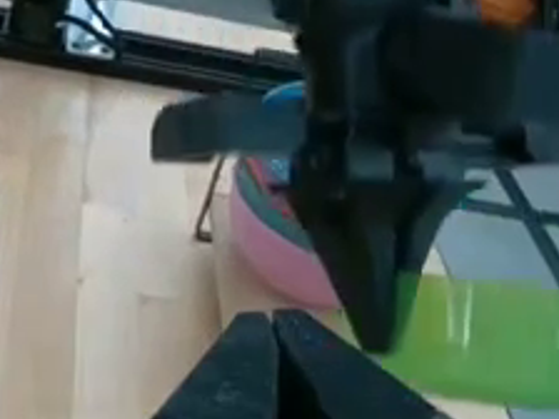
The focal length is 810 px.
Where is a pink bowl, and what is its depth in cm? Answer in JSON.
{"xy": [285, 263], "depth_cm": 53.6}
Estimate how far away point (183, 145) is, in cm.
27.9
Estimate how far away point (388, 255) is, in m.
0.314
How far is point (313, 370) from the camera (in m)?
0.085
